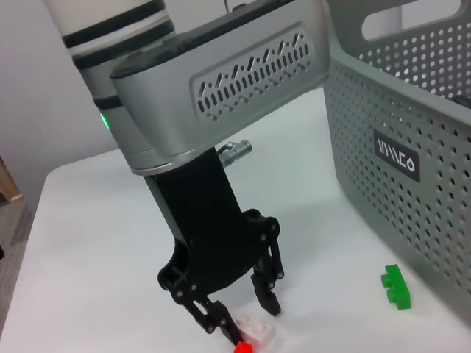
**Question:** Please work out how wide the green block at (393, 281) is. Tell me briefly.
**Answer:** The width across the green block at (393, 281) works out to 1.4 cm.

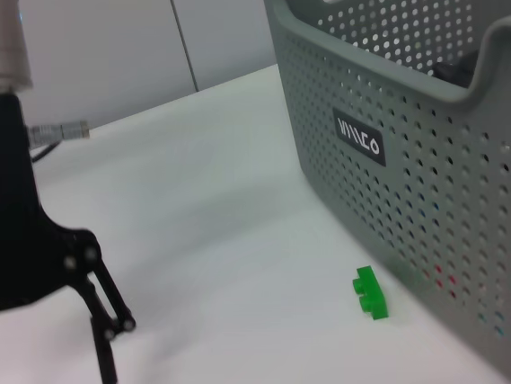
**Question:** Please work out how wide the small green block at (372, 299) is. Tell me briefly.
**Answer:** The width across the small green block at (372, 299) works out to 1.4 cm.

